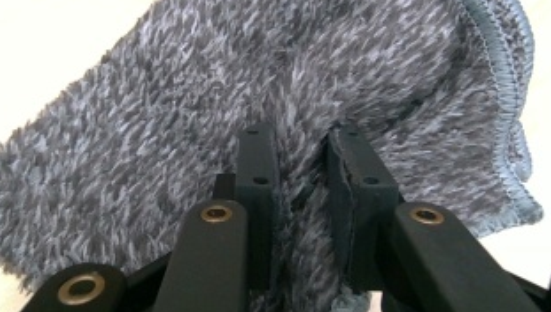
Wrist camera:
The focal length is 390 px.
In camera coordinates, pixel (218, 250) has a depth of 2.4 inches.
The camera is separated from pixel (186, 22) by 4.3 inches.
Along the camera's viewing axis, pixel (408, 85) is 4.1 inches out.
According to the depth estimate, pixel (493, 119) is 4.0 inches from the camera.
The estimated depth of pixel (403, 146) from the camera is 4.2 inches.
